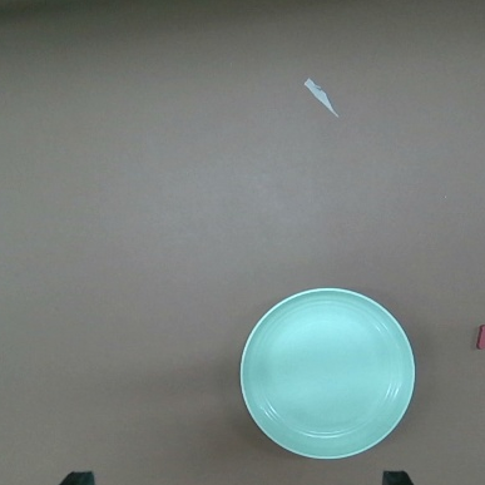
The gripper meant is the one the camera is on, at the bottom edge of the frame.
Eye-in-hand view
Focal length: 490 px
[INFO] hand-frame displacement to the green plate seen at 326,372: 7.5 centimetres to the right, 6.0 centimetres down and 40.1 centimetres forward
